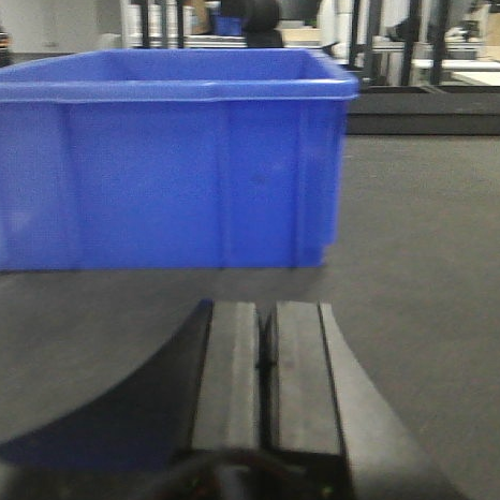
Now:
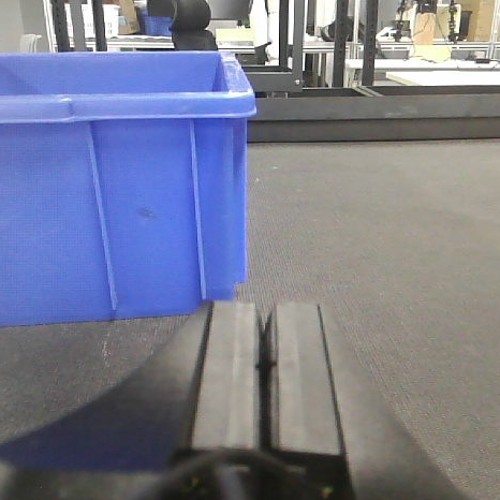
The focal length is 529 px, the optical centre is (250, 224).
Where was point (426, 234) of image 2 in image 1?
[494, 216]
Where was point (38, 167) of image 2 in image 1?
[177, 139]
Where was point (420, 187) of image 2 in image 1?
[488, 177]
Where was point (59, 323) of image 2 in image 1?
[181, 268]
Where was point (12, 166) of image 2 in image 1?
[158, 137]
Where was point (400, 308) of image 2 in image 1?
[469, 272]
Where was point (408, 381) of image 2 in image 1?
[475, 324]
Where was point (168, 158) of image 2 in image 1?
[279, 134]
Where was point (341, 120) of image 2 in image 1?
[412, 115]
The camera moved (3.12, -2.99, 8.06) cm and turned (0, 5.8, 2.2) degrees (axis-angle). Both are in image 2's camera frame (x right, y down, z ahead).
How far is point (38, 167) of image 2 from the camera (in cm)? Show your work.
Match in image 1: (177, 139)
Lens distortion: small
With the camera's turn undone = (177, 139) rotated by (0, -5.8, -2.2) degrees = (118, 141)
Parallax in x = 118 - 38 = 80 px
Pixels from centre = 118 - 250 = -132 px
Depth = (focal length * move right - pixels from centre * move ahead) / parallax = (529 * 3.12 - (-132) * 8.06) / 80 = (1650.48 - (-1063.92)) / 80 = 2714.4 / 80 = 33.9 cm
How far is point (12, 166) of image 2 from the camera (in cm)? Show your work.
Match in image 1: (158, 137)
Lens distortion: small
With the camera's turn undone = (158, 137) rotated by (0, -5.8, -2.2) degrees = (98, 140)
Parallax in x = 98 - 12 = 86 px
Pixels from centre = 98 - 250 = -152 px
Depth = (focal length * move right - pixels from centre * move ahead) / parallax = (529 * 3.12 - (-152) * 8.06) / 86 = (1650.48 - (-1225.12)) / 86 = 2875.6 / 86 = 33.4 cm
